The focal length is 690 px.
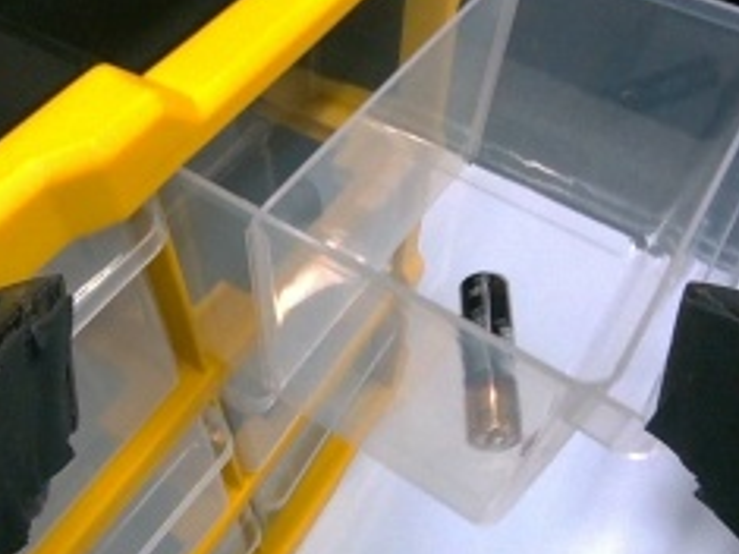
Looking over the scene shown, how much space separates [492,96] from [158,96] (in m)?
0.133

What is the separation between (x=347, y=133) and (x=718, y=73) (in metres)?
0.100

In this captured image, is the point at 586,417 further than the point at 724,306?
Yes

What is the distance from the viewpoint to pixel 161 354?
0.175 metres

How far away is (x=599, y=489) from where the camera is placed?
40.3 cm

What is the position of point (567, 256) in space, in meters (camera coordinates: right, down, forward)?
(0.140, -0.014, 0.503)

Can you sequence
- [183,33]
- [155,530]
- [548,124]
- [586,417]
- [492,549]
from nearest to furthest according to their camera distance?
[586,417] < [183,33] < [155,530] < [548,124] < [492,549]

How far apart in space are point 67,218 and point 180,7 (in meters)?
0.058

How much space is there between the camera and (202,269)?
0.499 ft

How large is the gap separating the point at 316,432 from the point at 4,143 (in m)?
0.223

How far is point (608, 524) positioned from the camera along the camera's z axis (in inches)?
15.38

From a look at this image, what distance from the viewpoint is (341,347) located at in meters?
0.144

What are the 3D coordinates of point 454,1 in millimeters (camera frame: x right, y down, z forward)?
(25, -83, 210)

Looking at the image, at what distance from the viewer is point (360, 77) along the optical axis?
25.0cm

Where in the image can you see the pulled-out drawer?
(646, 228)

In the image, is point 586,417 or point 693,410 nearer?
point 693,410

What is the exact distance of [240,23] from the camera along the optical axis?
0.458 ft

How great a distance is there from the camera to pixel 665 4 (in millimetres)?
176
